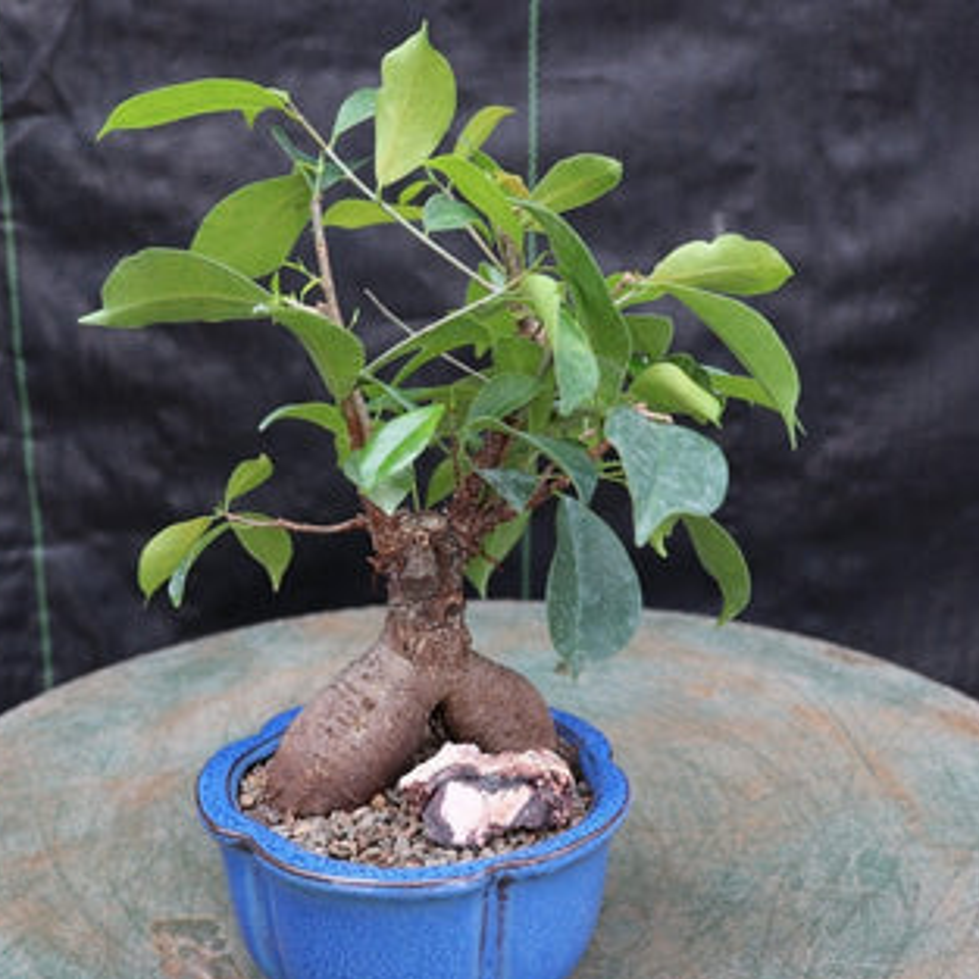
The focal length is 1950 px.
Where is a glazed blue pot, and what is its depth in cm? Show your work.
Location: (414, 914)
Edges: (236, 908), (595, 914)
Span in pixels = √((595 - 236)² + (914 - 908)²) = 359 px
Actual span ≈ 11.9 cm
Depth = focal length × actual span / span in pixels = 1950 × 11.9 / 359 = 64.6 cm
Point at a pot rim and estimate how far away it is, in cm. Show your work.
Location: (405, 877)
Edges: (204, 821), (623, 817)
Span in pixels = √((623 - 204)² + (821 - 817)²) = 419 px
Actual span ≈ 14.4 cm
Depth = focal length × actual span / span in pixels = 1950 × 14.4 / 419 = 67.0 cm
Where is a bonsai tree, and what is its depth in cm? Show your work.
Location: (458, 401)
Edges: (364, 89), (552, 745)
Span in pixels = √((552 - 364)² + (745 - 89)²) = 682 px
Actual span ≈ 23.1 cm
Depth = focal length × actual span / span in pixels = 1950 × 23.1 / 682 = 66.0 cm
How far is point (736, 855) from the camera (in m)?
0.784
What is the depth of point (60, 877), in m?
0.773
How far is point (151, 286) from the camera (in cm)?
62.0
